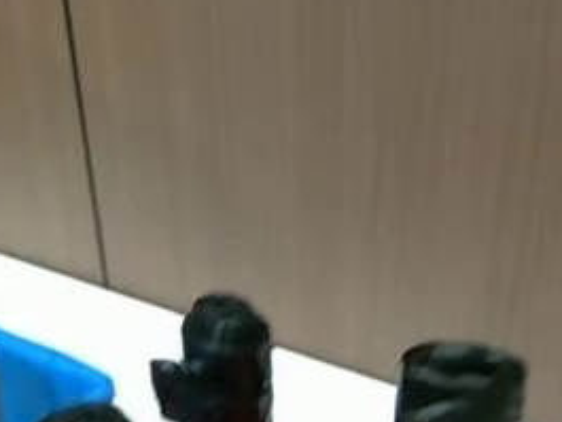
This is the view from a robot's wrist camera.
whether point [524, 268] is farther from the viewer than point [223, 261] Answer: no
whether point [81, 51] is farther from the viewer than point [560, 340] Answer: yes
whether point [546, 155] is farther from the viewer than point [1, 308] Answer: no
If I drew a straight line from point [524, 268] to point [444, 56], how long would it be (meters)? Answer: around 0.126m
